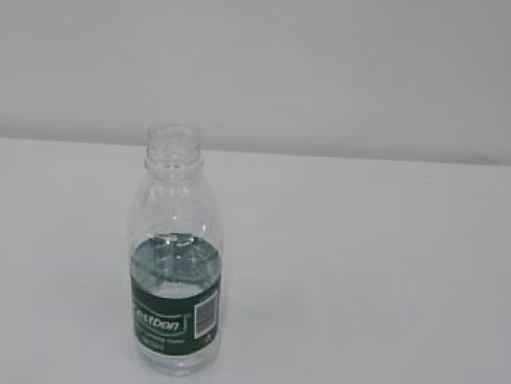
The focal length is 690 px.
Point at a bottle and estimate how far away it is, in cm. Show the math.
Pixel: (175, 236)
Opposite edges: (129, 249), (222, 249)
Apparent span = 222 - 129 = 93 px
True span: about 5.6 cm
Depth = focal length * true span / apparent span = 690 * 5.6 / 93 = 41.5 cm
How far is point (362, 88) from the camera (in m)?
0.647
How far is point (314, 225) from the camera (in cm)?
59.0
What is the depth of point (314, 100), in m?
0.660
